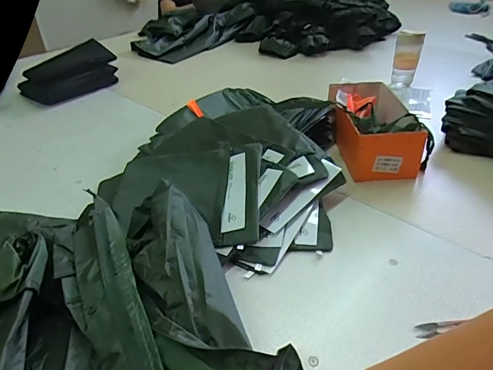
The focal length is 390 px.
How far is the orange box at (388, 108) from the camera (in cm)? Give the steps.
Edge pixels: (335, 133), (428, 133)
Actual size ~ 22.8 cm
Apparent size = 428 - 335 = 93 px
Depth = focal length * actual size / apparent size = 390 * 22.8 / 93 = 95.6 cm
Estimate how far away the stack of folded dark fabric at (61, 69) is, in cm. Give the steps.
Edge pixels: (24, 97), (115, 55)
Actual size ~ 34.5 cm
Apparent size = sqrt((115 - 24)**2 + (97 - 55)**2) = 100 px
Depth = focal length * actual size / apparent size = 390 * 34.5 / 100 = 134.6 cm
